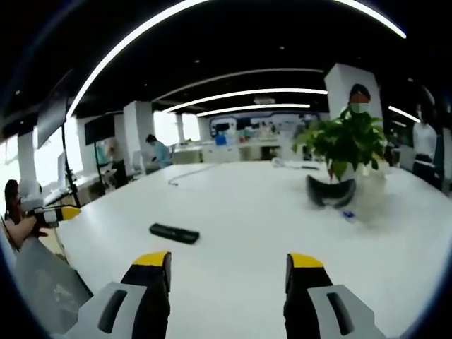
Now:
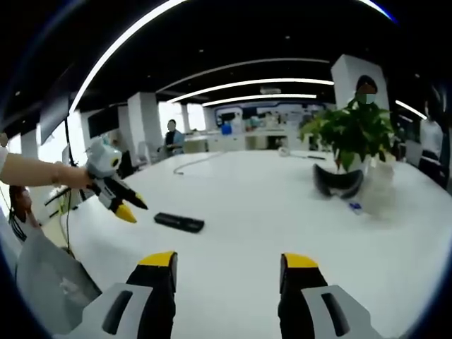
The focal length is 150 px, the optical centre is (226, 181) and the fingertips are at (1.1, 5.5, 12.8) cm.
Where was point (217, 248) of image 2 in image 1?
[212, 259]
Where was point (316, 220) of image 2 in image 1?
[310, 230]
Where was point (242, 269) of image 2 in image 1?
[238, 278]
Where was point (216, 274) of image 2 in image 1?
[212, 283]
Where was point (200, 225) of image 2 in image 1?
[195, 236]
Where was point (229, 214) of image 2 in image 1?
[224, 225]
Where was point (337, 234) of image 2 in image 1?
[331, 243]
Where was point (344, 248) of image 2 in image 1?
[338, 255]
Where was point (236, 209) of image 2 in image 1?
[230, 220]
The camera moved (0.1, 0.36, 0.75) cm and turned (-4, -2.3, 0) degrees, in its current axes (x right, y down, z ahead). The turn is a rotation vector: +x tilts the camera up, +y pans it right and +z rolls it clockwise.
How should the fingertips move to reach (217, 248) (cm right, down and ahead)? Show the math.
Same point in image 1: (212, 259)
Lens distortion: small
With the camera's turn undone = (212, 259) rotated by (4, 2.3, 0) degrees = (218, 246)
Parallax in y = 246 - 248 = -2 px, too small to triangulate
Depth ≈ 26.7 cm
Right of the camera ≈ -1.8 cm
Down from the camera ≈ 13.1 cm
Offset = (right, down, depth) - fingertips = (-1.8, 13.1, 26.7) - (1.1, 5.5, 12.8) = (-2.9, 7.6, 13.9) cm
Would closing now pinch that exact spot? no
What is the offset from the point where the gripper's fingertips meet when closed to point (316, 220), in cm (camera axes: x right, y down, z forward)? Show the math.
Same point in image 1: (310, 230)
Lens distortion: too large to triangulate
Depth ≈ 29.5 cm
Right of the camera ≈ 21.1 cm
Down from the camera ≈ 9.3 cm
Offset = (right, down, depth) - fingertips = (21.1, 9.3, 29.5) - (1.1, 5.5, 12.8) = (20.0, 3.8, 16.7) cm
Would closing now pinch that exact spot? no
